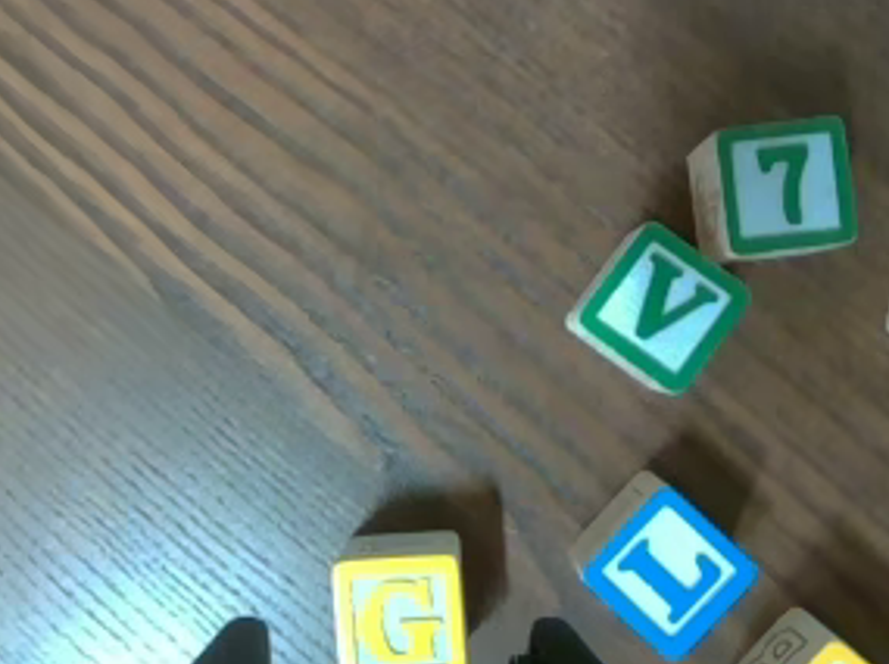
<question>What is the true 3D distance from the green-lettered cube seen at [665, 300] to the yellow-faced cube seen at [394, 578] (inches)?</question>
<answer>3.6 in</answer>
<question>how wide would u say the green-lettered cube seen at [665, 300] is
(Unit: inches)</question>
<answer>1.3 in</answer>
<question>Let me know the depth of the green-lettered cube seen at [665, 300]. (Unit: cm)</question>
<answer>23.6 cm</answer>
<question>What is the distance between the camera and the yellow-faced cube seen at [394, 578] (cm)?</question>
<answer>24.0 cm</answer>
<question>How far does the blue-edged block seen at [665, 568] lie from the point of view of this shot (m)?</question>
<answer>0.235 m</answer>
